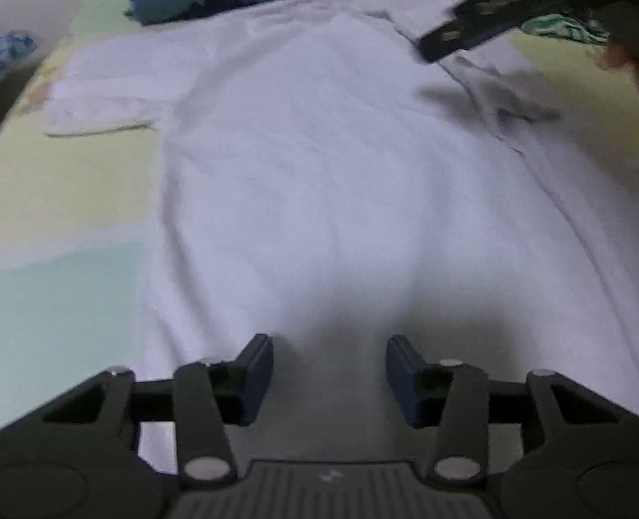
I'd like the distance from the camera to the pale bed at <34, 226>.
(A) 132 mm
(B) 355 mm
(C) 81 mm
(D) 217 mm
(D)
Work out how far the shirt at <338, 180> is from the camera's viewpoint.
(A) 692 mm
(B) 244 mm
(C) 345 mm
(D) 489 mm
(B)
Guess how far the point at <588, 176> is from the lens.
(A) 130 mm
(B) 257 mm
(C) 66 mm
(B)
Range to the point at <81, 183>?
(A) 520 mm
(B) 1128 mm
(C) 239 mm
(C)
